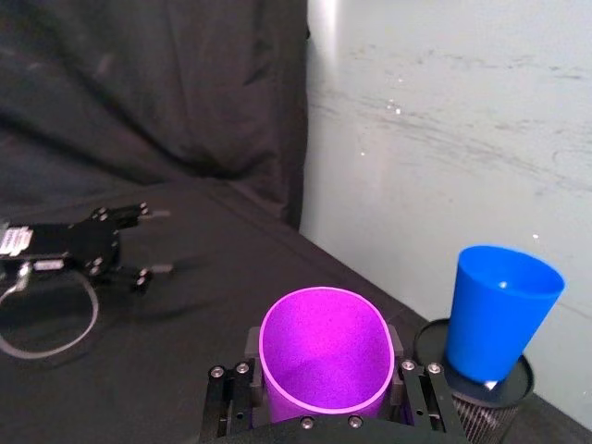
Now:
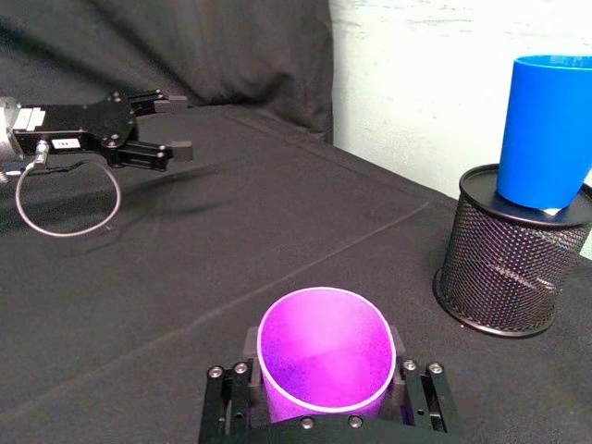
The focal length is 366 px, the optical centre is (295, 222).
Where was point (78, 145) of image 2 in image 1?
[60, 266]
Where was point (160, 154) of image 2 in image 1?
[141, 280]
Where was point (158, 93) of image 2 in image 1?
[143, 208]
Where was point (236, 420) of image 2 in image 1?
on the gripper
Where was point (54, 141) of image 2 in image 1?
[36, 264]
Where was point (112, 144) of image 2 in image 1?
[94, 271]
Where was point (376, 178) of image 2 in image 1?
[345, 283]
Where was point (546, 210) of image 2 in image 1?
[486, 383]
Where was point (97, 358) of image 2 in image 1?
out of view
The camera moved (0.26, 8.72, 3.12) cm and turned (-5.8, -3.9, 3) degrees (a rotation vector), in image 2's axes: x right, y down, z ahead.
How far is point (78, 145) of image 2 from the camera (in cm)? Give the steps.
In image 1: (60, 266)
Lens distortion: small
Without the rotation = (60, 266) rotated by (5.8, 3.9, -3) degrees = (97, 239)
Shift in y = 239 − 145 = 94 px
Pixels from centre = 239 − 222 = 17 px
Depth = (focal length × move down − pixels from centre × move ahead) ÷ shift = (366 × 8.72 − 17 × 3.12) ÷ 94 = (3191.52 − 53.04) ÷ 94 = 3138.48 ÷ 94 = 33.4 cm
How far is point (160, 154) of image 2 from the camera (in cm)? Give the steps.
In image 1: (141, 280)
Lens distortion: small
Without the rotation = (141, 280) rotated by (5.8, 3.9, -3) degrees = (173, 249)
Shift in y = 249 − 154 = 95 px
Pixels from centre = 249 − 222 = 27 px
Depth = (focal length × move down − pixels from centre × move ahead) ÷ shift = (366 × 8.72 − 27 × 3.12) ÷ 95 = (3191.52 − 84.24) ÷ 95 = 3107.28 ÷ 95 = 32.7 cm
